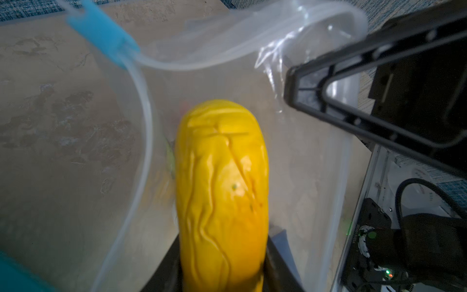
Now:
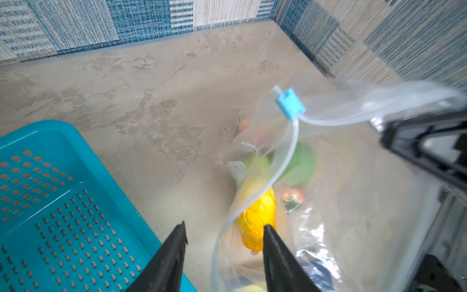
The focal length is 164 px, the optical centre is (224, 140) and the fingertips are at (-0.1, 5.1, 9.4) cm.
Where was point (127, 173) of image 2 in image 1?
[25, 200]
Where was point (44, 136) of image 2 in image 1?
out of view
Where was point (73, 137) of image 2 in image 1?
out of view
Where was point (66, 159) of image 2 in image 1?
out of view
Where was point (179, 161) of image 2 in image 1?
[105, 167]
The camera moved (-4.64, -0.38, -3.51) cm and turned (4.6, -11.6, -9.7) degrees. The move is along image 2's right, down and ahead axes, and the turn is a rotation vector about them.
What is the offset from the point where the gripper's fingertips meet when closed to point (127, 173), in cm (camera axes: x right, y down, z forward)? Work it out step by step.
Same point in image 1: (25, 200)
Lens distortion: small
With the camera's turn undone = (25, 200) rotated by (-4.6, 11.6, 9.7) degrees = (82, 176)
Parallax in x = 82 - 127 = -45 px
Pixels from centre = 82 - 224 = -142 px
Depth = (focal length × move right - pixels from centre × move ahead) / parallax = (164 × (-4.64) - (-142) × (-3.51)) / (-45) = (-760.96 - 498.42) / (-45) = -1259.38 / (-45) = 28.0 cm
Right of the camera ≈ -16.6 cm
Down from the camera ≈ 5.2 cm
From the fingertips = (right, down, depth) - fingertips = (-16.6, 5.2, 28.0) - (-0.1, 5.1, 9.4) = (-16.5, 0.1, 18.6) cm
Between the fingers? no
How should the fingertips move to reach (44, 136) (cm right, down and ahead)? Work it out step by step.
Same point in image 1: out of view, so can't triangulate
Estimated depth ≈ 19.0 cm
Right of the camera ≈ -21.0 cm
Down from the camera ≈ -0.5 cm
From the fingertips = (right, down, depth) - fingertips = (-21.0, -0.5, 19.0) - (-0.1, 5.1, 9.4) = (-20.9, -5.6, 9.6) cm
Between the fingers? no
